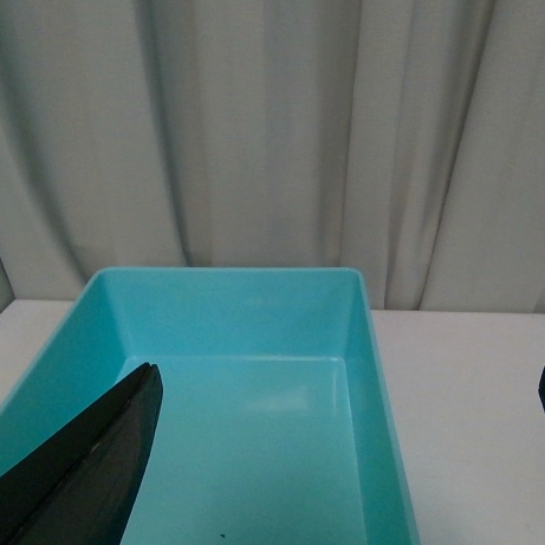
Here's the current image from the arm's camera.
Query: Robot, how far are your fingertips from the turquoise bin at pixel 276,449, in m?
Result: 0.306 m in a straight line.
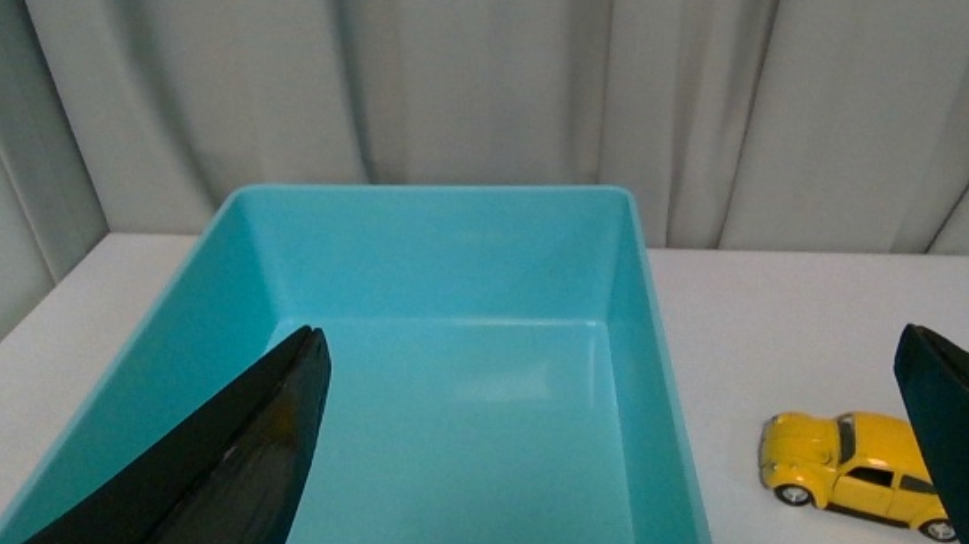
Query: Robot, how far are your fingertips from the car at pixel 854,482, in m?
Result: 0.301 m in a straight line.
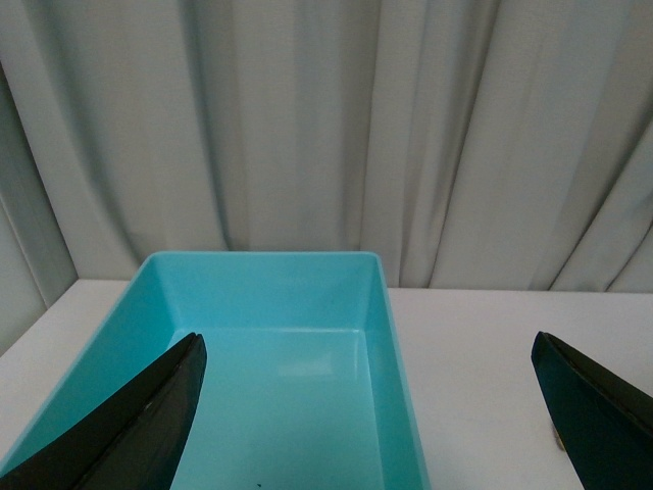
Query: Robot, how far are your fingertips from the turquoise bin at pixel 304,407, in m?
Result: 0.304 m in a straight line.
